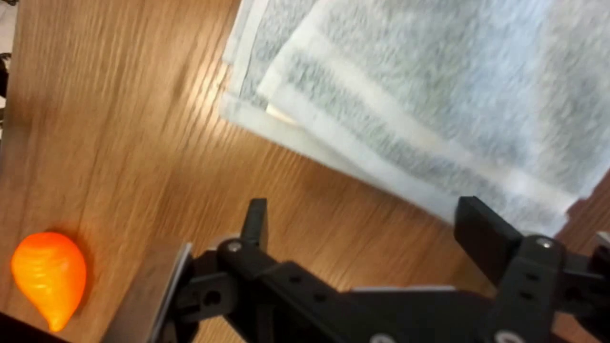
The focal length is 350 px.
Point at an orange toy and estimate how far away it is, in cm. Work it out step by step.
Position in the image: (50, 276)
Edge pixels: (25, 237), (78, 307)
Span in the image = √((78 − 25)² + (307 − 237)²) = 88 px
True span ≈ 5.6 cm
Distance from the camera = focal length × true span ÷ span in the image = 350 × 5.6 ÷ 88 = 22.3 cm
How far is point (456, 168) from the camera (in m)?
0.174
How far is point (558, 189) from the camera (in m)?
0.171
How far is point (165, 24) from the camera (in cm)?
18.1
